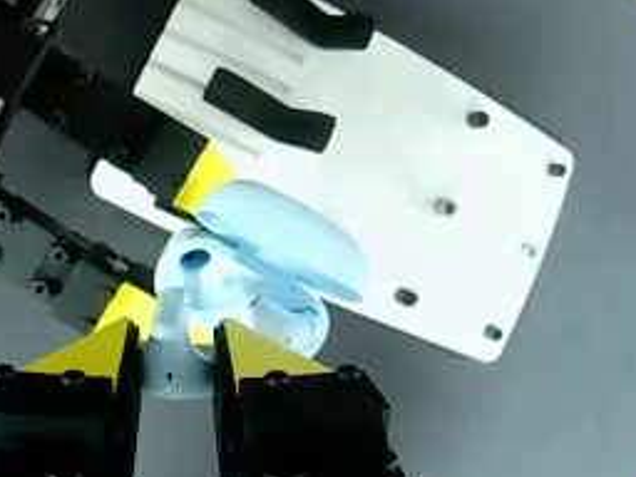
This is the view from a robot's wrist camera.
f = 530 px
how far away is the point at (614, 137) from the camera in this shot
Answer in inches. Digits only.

15.1

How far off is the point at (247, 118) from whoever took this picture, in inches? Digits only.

10.5

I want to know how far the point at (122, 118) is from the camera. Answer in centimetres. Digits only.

13.0

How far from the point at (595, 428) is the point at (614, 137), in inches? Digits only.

10.2

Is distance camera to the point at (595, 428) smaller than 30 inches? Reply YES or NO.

YES.

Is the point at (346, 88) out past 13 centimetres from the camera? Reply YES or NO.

YES.

